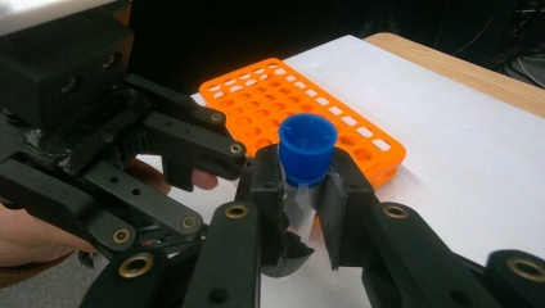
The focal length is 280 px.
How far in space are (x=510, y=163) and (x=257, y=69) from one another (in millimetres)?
314

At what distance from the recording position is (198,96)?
17.48 inches

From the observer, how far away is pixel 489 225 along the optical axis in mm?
243

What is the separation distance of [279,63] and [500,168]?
28.6 cm

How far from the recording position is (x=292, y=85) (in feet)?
1.143

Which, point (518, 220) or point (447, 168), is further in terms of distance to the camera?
point (447, 168)

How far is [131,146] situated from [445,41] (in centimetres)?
153.0

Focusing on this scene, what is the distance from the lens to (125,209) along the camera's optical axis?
0.111 m

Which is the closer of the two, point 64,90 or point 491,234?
point 64,90

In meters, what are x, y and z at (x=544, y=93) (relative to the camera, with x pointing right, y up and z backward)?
(0.379, 0.084, -0.387)

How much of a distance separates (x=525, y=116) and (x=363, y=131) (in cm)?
21.5

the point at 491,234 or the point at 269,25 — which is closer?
the point at 491,234

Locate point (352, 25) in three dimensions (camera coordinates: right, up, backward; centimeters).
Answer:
(42.0, 67.0, -144.6)

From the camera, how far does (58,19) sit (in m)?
0.112

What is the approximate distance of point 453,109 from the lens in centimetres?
35.5

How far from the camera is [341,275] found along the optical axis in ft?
0.745

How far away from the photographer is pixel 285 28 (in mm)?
1202
